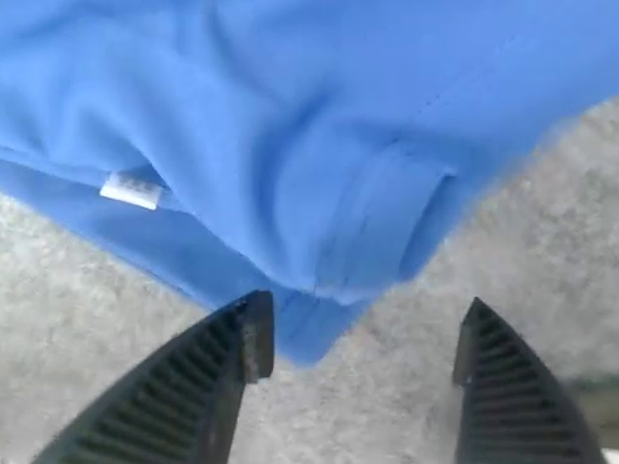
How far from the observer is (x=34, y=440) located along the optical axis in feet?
0.73

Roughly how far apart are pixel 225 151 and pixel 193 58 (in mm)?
23

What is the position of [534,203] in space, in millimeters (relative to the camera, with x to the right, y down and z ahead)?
(63, -8, 158)

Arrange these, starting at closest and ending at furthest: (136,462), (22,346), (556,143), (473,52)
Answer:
(136,462) → (473,52) → (556,143) → (22,346)

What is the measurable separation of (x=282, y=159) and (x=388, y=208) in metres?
0.03

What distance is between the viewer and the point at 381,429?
20.9 centimetres

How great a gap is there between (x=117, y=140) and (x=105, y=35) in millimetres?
25

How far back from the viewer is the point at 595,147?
148 millimetres

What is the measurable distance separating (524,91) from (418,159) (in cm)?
2.9

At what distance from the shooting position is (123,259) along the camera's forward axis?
0.17 metres

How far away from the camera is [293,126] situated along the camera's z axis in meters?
0.14

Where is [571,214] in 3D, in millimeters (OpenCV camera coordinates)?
(73, -5, 159)

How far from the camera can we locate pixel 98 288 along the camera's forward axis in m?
0.18

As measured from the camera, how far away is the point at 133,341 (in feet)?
0.65

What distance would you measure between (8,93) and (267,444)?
0.15m

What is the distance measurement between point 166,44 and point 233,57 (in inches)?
0.63

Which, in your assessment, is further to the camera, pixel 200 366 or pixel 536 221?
pixel 536 221

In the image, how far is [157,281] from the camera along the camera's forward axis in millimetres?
180

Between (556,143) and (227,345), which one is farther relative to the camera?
(556,143)

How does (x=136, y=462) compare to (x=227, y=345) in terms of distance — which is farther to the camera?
(x=227, y=345)

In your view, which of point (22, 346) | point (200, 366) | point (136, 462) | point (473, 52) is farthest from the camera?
point (22, 346)

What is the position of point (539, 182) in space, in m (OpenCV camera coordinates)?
(0.063, -0.013, 0.155)

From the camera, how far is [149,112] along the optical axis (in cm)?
13.8
